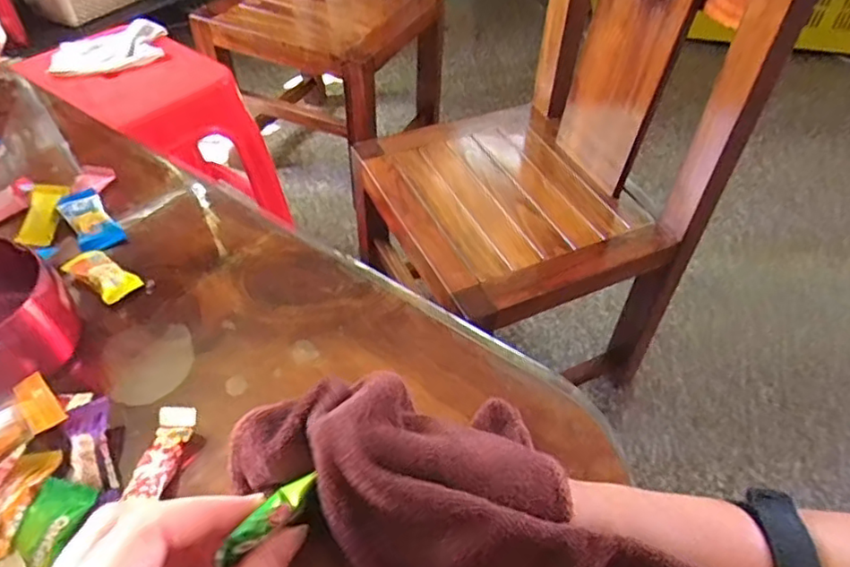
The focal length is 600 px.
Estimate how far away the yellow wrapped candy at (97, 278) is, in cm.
38.0
